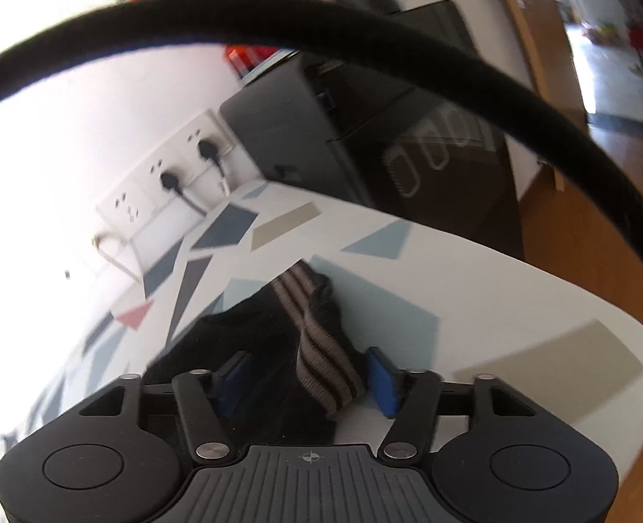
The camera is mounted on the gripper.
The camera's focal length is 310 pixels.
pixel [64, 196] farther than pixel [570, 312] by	29.5 cm
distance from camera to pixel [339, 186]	37.5 cm
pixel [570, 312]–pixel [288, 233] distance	28.1 cm
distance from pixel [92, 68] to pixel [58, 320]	50.3 cm
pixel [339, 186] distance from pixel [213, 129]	33.4 cm
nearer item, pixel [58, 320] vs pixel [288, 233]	pixel [288, 233]
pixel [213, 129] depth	54.6 cm
